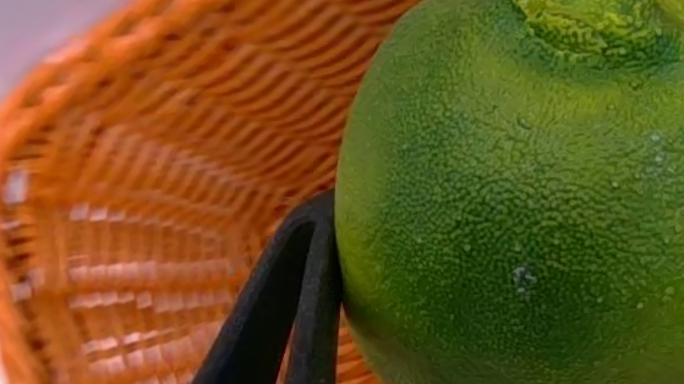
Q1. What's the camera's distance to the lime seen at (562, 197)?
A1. 8.9 centimeters

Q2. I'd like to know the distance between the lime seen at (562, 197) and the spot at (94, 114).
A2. 16.8 centimeters

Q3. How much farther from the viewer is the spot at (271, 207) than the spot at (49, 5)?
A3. 6.8 centimeters

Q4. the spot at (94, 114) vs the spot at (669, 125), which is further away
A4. the spot at (94, 114)

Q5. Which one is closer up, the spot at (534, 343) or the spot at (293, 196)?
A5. the spot at (534, 343)

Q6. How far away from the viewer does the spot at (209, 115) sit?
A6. 24.3 centimeters

